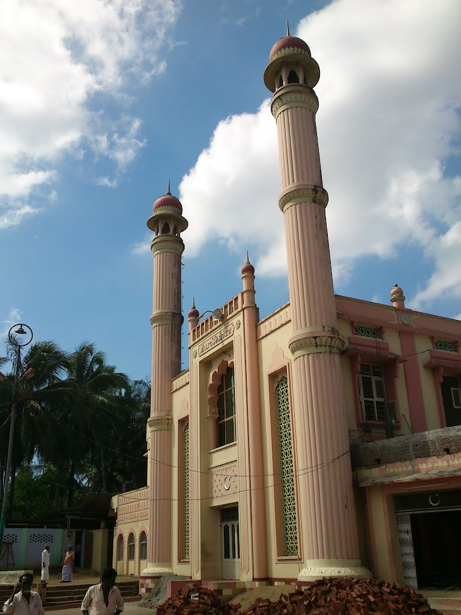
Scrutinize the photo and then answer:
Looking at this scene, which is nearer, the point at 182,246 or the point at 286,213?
the point at 286,213

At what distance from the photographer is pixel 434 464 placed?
11.7 meters

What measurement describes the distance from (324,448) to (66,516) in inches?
756

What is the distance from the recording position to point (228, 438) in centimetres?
1897

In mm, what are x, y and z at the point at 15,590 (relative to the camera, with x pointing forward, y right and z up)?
(8578, -3034, -3993)

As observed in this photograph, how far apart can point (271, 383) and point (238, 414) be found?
169 cm

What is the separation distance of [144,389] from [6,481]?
22.9 m

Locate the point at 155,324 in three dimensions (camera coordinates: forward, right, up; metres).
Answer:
(23.42, -2.91, -0.66)

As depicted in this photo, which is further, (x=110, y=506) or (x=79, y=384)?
(x=79, y=384)

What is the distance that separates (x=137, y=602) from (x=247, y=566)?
589 cm

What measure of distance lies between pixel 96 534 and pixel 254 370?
54.0 feet

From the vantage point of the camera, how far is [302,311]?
14547mm

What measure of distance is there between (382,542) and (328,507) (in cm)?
127

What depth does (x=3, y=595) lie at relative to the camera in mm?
18500

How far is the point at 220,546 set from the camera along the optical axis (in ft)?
60.4

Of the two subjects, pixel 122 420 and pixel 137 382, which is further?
pixel 137 382

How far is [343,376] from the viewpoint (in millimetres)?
14891

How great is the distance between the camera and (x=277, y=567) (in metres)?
14.9

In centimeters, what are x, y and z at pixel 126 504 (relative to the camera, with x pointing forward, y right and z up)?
(2605, -447, -844)

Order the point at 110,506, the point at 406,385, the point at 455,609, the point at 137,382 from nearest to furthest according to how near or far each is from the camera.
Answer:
the point at 455,609 < the point at 406,385 < the point at 110,506 < the point at 137,382

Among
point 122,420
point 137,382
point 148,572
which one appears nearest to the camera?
point 148,572

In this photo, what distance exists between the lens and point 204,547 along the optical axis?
18172 millimetres

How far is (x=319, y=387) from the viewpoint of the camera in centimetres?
1375
